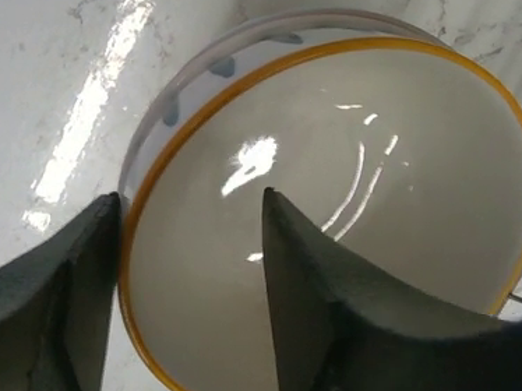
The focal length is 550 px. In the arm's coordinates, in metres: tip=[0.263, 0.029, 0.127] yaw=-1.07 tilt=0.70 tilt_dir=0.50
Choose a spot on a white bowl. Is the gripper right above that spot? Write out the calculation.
White bowl: pixel (391, 138)
Spot straight below the gripper: (193, 134)
Gap right in the picture ≈ 0.061 m
Gap up in the picture ≈ 0.014 m
Picture right, in the arm's axes = (cos(yaw), sin(yaw)) = (cos(-1.07), sin(-1.07)) = (0.480, -0.877)
Picture up, in the arm's axes = (-sin(yaw), cos(yaw)) = (0.877, 0.480)
Move = gap right × picture right + gap up × picture up = 0.061 × (0.480, -0.877) + 0.014 × (0.877, 0.480) = (0.042, -0.047) m
New position = tip + move = (0.263, 0.029) + (0.042, -0.047) = (0.305, -0.018) m
Distance to move = √(0.042² + (-0.047)²) = 0.063 m
Lined up (within 0.02 m)? 0.063 ≥ 0.02, so no
